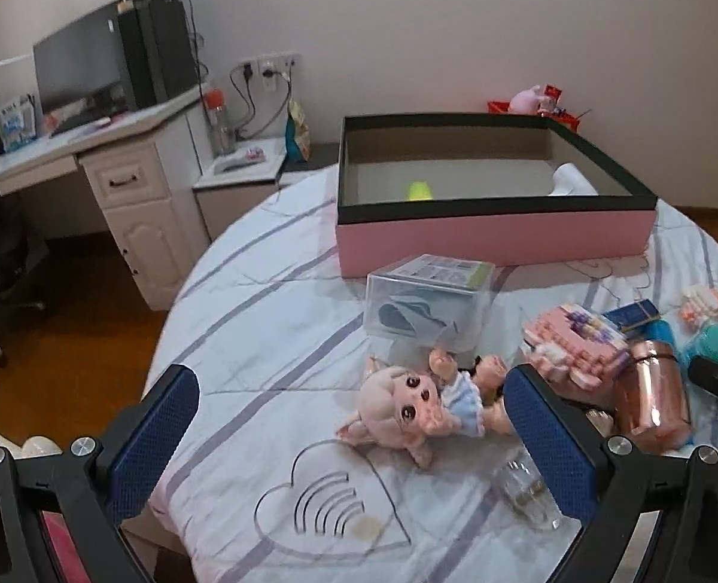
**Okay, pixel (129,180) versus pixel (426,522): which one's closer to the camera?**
pixel (426,522)

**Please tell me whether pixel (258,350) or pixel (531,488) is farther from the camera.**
pixel (258,350)

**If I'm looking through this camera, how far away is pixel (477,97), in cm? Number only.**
126.5

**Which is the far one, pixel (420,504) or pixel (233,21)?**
pixel (233,21)

